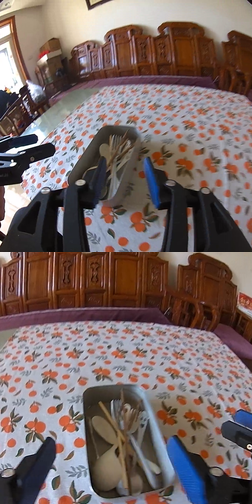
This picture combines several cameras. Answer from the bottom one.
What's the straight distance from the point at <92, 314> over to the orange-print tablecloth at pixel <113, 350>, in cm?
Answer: 67.8 centimeters.
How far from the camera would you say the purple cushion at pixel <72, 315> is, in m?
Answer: 1.071 meters.
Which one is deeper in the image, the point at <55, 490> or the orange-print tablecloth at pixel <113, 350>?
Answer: The orange-print tablecloth at pixel <113, 350>.
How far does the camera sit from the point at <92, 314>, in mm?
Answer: 1088 millimeters.
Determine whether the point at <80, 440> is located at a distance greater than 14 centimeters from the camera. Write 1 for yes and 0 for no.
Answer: 1
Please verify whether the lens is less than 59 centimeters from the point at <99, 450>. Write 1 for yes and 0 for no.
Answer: 1
